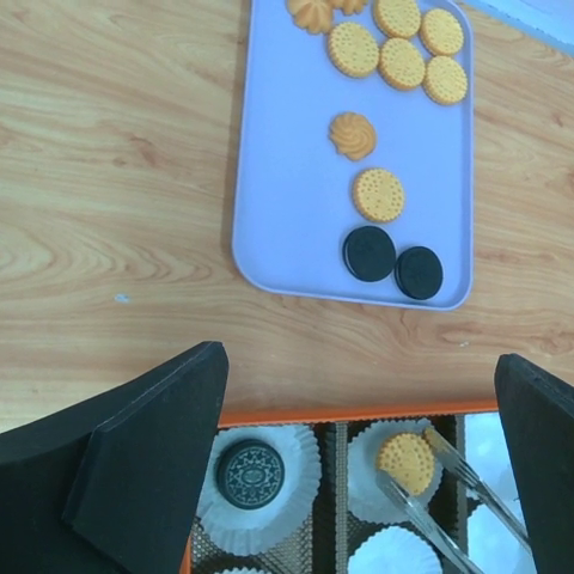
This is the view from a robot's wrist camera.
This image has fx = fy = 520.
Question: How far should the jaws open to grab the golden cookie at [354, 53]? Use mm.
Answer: Around 47 millimeters, I'd say.

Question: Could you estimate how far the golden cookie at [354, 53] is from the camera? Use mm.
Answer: The depth is 444 millimeters.

